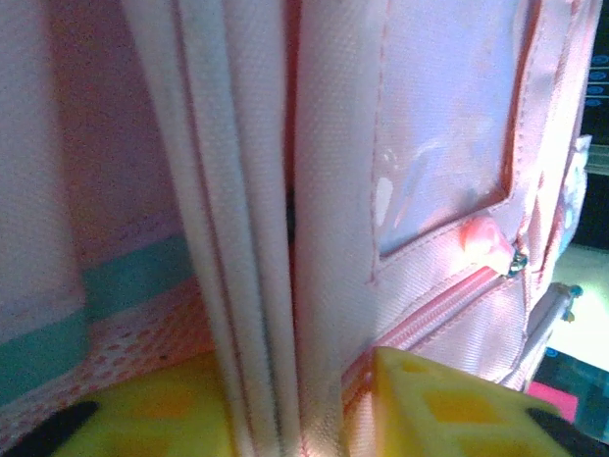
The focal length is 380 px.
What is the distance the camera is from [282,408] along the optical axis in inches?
3.49

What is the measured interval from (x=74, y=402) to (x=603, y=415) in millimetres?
803

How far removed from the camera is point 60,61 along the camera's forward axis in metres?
0.07

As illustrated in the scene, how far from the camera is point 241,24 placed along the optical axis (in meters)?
0.07

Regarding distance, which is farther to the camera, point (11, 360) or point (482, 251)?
point (482, 251)

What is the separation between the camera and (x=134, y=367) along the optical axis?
0.08 m

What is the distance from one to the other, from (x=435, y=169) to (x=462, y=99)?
2.9 centimetres

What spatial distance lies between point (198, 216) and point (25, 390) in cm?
4.6

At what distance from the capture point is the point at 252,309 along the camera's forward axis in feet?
0.26

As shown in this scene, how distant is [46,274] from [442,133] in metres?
0.12

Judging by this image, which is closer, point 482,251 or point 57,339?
point 57,339

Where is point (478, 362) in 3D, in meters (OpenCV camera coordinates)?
(0.077, 0.060, 0.169)

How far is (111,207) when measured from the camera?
0.266 ft

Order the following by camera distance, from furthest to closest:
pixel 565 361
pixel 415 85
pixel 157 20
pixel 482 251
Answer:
pixel 565 361 > pixel 482 251 > pixel 415 85 > pixel 157 20

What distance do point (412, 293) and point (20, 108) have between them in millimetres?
114

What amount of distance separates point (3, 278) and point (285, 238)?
2.07 inches

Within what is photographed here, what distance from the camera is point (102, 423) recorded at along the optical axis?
0.192 feet

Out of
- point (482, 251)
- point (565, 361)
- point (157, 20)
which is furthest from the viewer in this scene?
point (565, 361)

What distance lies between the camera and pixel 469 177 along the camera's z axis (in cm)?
15.3

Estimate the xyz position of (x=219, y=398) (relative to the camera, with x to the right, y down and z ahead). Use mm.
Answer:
(-15, 31, 69)

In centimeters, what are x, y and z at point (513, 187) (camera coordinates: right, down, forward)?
(9.8, -1.9, 17.8)

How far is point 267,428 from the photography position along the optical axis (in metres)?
0.09

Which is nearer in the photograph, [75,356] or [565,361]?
[75,356]
